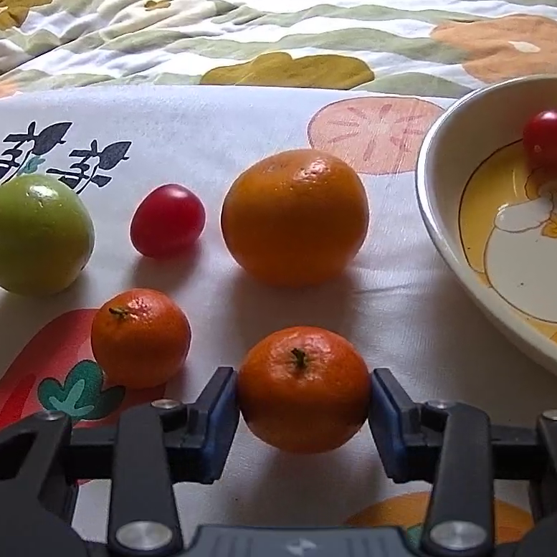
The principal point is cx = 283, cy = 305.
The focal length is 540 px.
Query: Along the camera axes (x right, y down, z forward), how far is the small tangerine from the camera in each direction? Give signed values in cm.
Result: [0.1, 3.2, 12.2]
